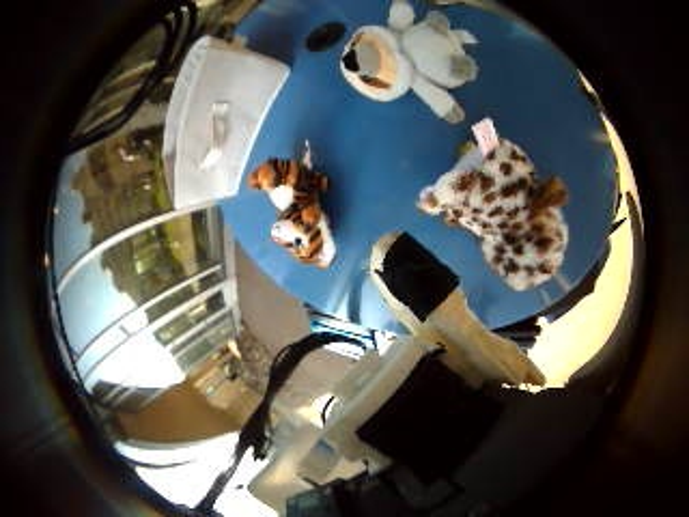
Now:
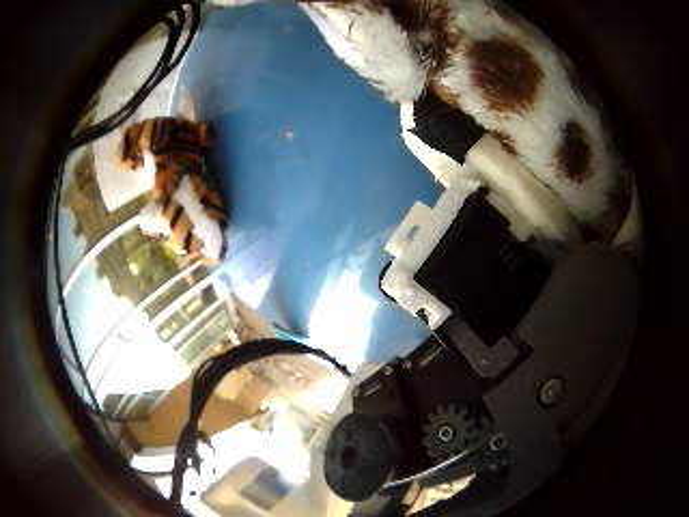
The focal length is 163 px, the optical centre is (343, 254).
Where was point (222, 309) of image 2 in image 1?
[227, 317]
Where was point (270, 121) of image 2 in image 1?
[382, 199]
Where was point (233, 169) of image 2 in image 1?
[345, 213]
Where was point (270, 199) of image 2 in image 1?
[372, 235]
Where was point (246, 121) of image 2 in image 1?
[365, 192]
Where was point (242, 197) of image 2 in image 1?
[347, 230]
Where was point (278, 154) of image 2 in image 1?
[385, 216]
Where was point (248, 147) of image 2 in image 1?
[363, 206]
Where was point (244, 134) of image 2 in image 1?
[361, 198]
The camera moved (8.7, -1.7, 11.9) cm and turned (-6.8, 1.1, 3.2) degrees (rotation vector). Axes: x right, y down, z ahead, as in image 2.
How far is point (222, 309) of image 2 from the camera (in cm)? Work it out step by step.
In image 1: (227, 317)
Lens distortion: too large to triangulate
Estimated depth ≈ 280.8 cm
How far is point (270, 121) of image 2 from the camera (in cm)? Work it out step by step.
In image 1: (382, 199)
Lens distortion: too large to triangulate
Estimated depth ≈ 7.6 cm
